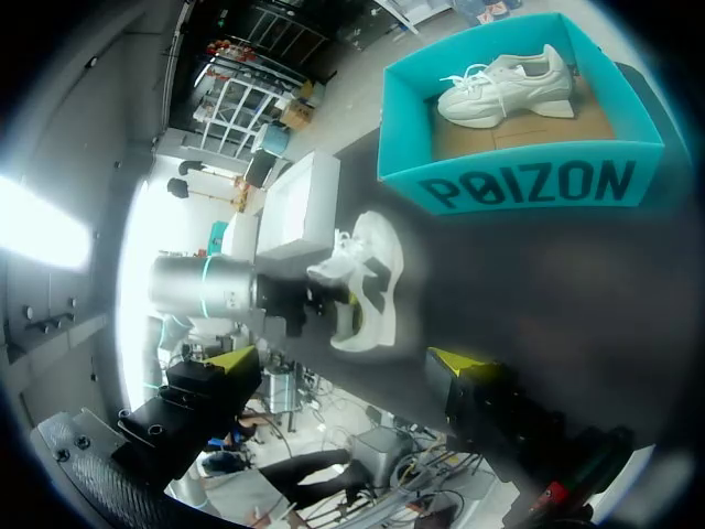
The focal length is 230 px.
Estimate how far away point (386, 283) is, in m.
0.442
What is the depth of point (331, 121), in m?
2.351
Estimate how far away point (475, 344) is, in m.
0.314
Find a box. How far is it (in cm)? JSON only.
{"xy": [297, 116], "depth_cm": 268.9}
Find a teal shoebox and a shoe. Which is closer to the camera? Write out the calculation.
Teal shoebox: at (518, 168), depth ~ 18.9 cm
Shoe: at (366, 261), depth ~ 43.6 cm
Comparison: 18.9 < 43.6
Answer: teal shoebox
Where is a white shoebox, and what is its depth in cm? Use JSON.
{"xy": [288, 220], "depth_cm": 87.1}
